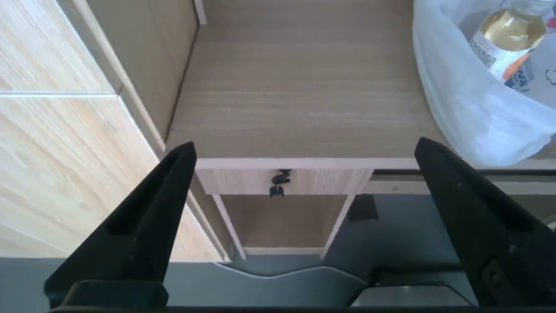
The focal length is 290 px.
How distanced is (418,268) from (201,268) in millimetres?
755

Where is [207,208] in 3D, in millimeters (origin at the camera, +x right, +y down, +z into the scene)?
(-162, 102, 666)

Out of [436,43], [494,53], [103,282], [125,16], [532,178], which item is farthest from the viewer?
[532,178]

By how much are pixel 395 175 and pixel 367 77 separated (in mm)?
176

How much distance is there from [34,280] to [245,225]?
78.9cm

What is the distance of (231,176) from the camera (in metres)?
0.471

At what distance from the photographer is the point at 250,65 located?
0.516 meters

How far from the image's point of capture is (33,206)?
1.915ft

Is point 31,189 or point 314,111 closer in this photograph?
point 314,111

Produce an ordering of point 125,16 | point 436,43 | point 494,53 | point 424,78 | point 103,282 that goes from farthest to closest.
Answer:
point 424,78, point 436,43, point 494,53, point 125,16, point 103,282

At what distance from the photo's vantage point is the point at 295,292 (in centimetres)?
96.8

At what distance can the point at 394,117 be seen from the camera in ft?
1.484

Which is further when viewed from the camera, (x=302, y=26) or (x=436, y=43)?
(x=302, y=26)

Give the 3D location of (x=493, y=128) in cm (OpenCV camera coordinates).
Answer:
(25.8, -4.3, 34.4)

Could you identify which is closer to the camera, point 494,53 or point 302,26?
point 494,53

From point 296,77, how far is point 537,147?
0.347 metres

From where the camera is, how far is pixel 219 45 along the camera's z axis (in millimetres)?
544

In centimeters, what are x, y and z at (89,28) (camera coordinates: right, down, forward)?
(-17.6, -12.8, 27.0)

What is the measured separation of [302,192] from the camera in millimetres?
530

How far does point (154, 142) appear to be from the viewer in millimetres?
409

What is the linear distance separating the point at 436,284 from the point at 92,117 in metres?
1.096

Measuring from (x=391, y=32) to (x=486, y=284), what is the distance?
598 millimetres

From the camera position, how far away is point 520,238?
0.077 m
